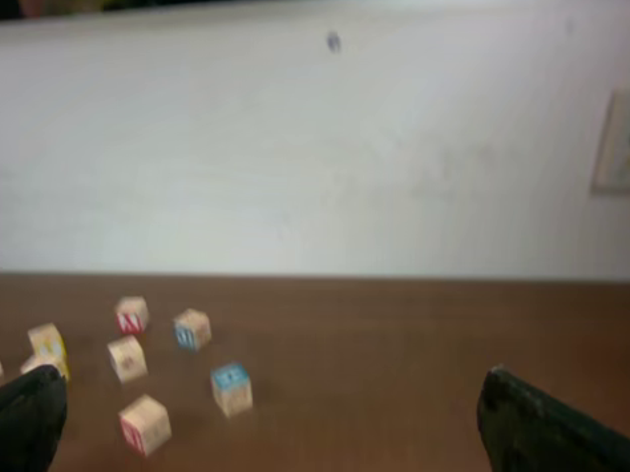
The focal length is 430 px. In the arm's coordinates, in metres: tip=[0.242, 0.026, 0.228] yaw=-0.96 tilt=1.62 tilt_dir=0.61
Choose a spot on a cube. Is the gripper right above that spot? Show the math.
Cube: pixel (145, 424)
Spot straight below the gripper: below the image
Gap right in the image: about -0.124 m
Gap up in the image: about 0.206 m
Image right, in the arm's axes = (cos(yaw), sin(yaw)) = (cos(-0.96), sin(-0.96)) = (0.574, -0.819)
Image up, in the arm's axes = (-sin(yaw), cos(yaw)) = (0.819, 0.574)
Move = gap right * image right + gap up * image up = -0.124 * (0.574, -0.819) + 0.206 * (0.819, 0.574) = (0.098, 0.220) m
New position = tip + move = (0.242, 0.026) + (0.098, 0.220) = (0.340, 0.246) m
Length of the move = sqrt(0.098^2 + 0.220^2) = 0.241 m
Lined up (within 0.02 m)? 0.241 >= 0.02, so no
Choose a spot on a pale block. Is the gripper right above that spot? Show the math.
Pale block: pixel (124, 350)
Spot straight below the gripper: below the image
Gap right in the image: about -0.177 m
Gap up in the image: about 0.312 m
Image right, in the arm's axes = (cos(yaw), sin(yaw)) = (cos(-0.96), sin(-0.96)) = (0.574, -0.819)
Image up, in the arm's axes = (-sin(yaw), cos(yaw)) = (0.819, 0.574)
Move = gap right * image right + gap up * image up = -0.177 * (0.574, -0.819) + 0.312 * (0.819, 0.574) = (0.154, 0.324) m
New position = tip + move = (0.242, 0.026) + (0.154, 0.324) = (0.396, 0.350) m
Length of the move = sqrt(0.154^2 + 0.324^2) = 0.359 m
Lined up (within 0.02 m)? 0.359 >= 0.02, so no
